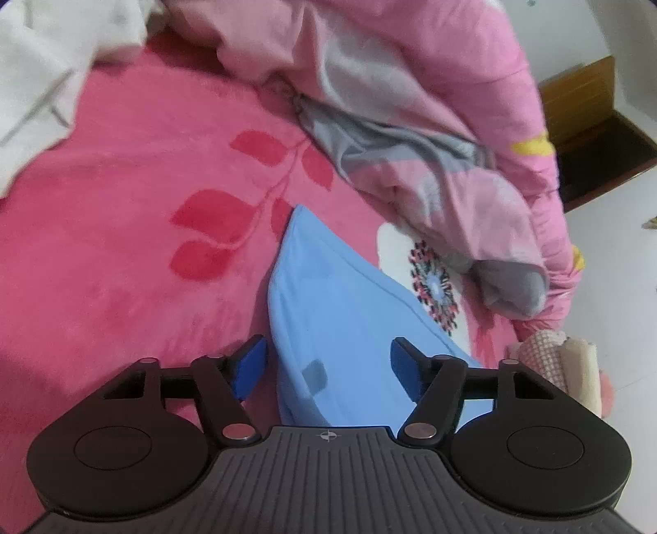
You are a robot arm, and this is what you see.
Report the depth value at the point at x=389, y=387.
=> Approximately 24.0 cm.
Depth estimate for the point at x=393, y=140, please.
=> Approximately 32.2 cm.
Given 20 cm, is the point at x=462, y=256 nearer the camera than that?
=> No.
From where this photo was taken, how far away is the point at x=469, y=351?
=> Approximately 43.3 cm.
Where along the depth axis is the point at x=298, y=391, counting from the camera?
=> Approximately 14.6 cm.
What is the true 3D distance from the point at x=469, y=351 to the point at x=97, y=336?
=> Approximately 47.2 cm.
